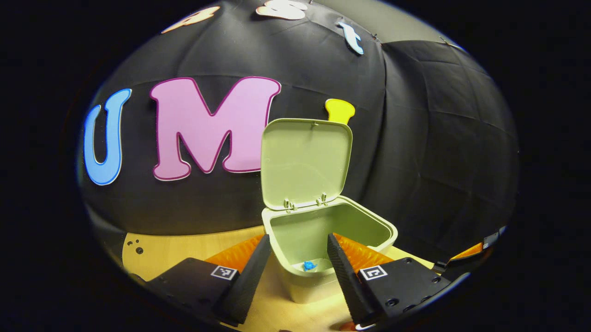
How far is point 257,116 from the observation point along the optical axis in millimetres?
354

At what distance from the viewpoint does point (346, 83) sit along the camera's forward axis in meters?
0.446

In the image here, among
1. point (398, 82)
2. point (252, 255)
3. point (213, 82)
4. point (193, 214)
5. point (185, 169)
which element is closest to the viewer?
point (252, 255)

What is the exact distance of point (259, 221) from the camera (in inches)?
20.30

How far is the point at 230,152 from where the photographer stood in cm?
36.1

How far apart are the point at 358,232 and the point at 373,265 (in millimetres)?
226

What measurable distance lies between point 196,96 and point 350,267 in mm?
424

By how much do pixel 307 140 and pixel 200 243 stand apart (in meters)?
0.568

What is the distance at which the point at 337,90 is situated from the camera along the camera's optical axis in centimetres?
44.1

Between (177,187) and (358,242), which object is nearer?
(358,242)

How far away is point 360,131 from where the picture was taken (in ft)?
1.917

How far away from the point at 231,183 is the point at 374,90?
2.461 ft

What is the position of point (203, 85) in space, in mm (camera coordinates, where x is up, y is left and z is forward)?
(233, 222, 244)

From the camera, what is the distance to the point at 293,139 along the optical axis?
258 millimetres

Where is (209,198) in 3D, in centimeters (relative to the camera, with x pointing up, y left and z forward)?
(-9.7, 26.2, 38.5)

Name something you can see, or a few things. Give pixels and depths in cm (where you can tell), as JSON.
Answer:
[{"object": "bin", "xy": [322, 230], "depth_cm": 36.0}, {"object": "small blue crumpled paper", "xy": [309, 265]}, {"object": "raised lid", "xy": [304, 161], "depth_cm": 27.9}]

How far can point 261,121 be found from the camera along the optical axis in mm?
363

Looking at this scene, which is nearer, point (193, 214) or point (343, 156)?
point (343, 156)
